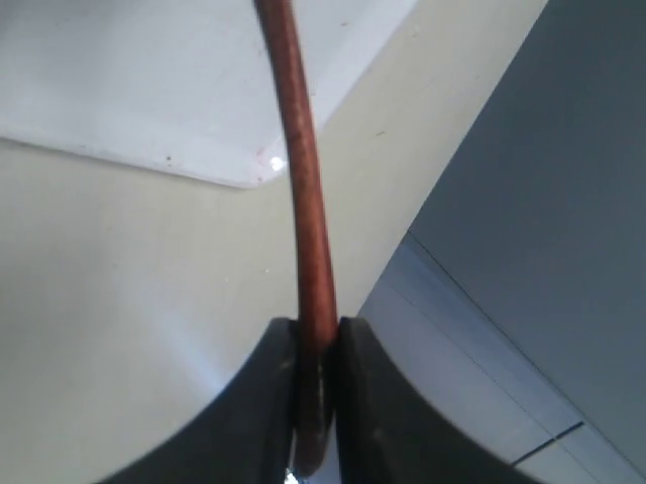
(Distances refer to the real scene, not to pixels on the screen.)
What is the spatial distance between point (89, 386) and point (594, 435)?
0.914 m

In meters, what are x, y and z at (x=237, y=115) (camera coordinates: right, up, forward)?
(-0.044, 0.055, 0.258)

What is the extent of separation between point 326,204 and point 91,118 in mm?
239

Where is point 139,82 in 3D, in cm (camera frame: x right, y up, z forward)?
(-7.4, 5.7, 20.5)

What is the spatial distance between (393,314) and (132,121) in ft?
3.341

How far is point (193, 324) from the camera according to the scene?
1.321ft

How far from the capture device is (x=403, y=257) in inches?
43.16

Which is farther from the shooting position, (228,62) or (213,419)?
(228,62)

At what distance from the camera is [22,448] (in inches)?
13.78

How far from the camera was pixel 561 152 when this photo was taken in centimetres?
76.6

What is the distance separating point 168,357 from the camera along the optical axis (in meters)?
0.412

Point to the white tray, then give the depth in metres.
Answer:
(152, 91), 0.212 metres

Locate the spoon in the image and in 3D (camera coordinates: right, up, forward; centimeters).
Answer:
[302,182], at (-0.4, 0.8, 10.1)

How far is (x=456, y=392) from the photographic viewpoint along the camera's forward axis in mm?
1118

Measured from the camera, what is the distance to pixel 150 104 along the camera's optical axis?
0.709 feet

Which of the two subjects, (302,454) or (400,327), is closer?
(302,454)

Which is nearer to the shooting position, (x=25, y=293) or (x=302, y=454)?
(x=302, y=454)

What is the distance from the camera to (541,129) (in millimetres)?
774

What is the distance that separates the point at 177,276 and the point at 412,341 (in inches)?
35.95
